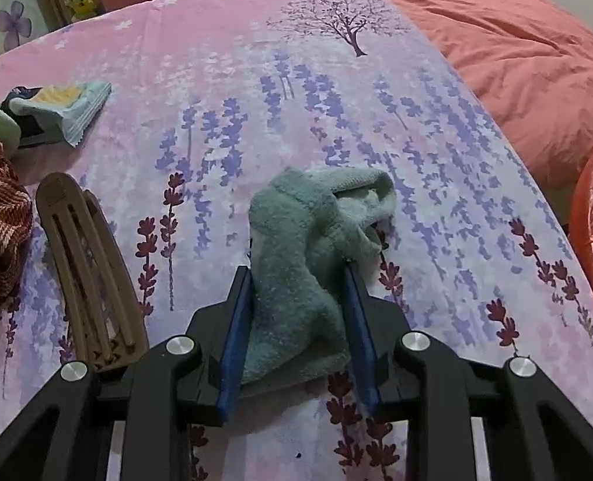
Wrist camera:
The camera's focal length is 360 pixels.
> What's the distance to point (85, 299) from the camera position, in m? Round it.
0.12 m
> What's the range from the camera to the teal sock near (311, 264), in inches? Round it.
5 in
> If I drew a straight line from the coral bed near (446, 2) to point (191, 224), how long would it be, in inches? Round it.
41 in
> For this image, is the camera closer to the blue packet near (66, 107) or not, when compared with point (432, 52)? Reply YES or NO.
YES
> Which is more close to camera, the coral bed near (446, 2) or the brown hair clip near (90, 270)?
the brown hair clip
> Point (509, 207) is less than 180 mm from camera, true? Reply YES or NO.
YES
